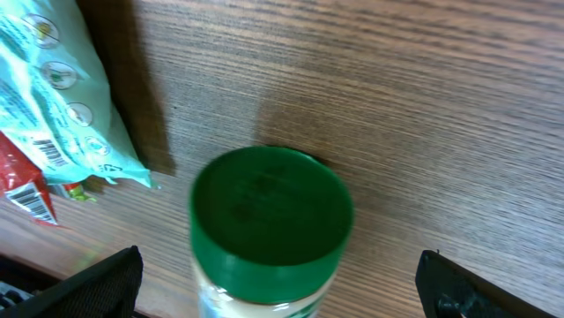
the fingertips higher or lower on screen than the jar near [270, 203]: Lower
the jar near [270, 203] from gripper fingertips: 2 cm
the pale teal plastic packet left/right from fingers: Left by 11 cm
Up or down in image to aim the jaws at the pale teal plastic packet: Up
